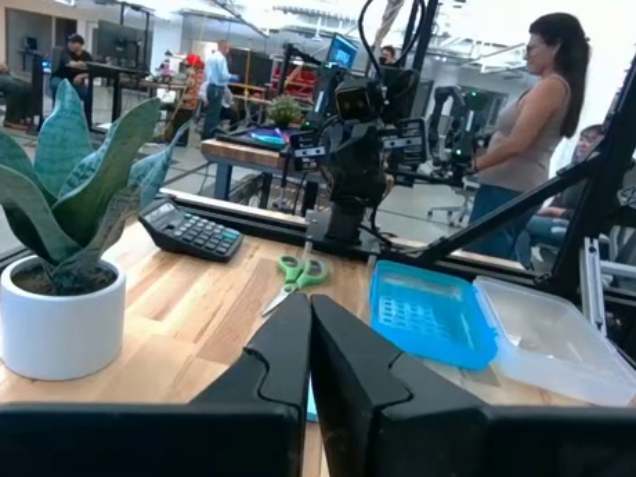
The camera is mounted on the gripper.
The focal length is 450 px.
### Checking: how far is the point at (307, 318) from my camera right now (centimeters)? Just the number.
9.0

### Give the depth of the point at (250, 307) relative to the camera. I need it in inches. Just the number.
21.0

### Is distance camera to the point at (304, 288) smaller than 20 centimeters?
No

